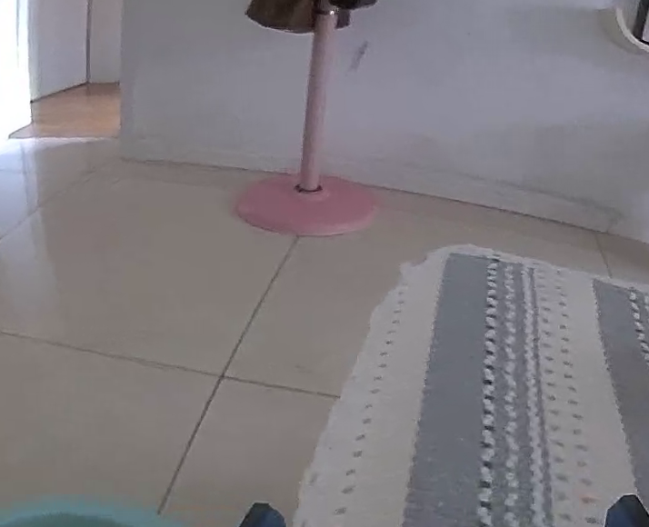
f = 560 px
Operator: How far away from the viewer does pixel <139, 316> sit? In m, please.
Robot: 1.039
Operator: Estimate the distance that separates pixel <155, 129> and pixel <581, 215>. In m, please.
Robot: 1.337
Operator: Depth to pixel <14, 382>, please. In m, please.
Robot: 0.861
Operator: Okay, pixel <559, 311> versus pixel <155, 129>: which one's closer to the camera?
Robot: pixel <559, 311>
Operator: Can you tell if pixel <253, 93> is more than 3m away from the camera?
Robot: No.
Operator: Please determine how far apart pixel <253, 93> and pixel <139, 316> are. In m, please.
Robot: 0.823
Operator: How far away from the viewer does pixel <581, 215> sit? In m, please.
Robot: 1.531
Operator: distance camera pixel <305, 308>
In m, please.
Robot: 1.075
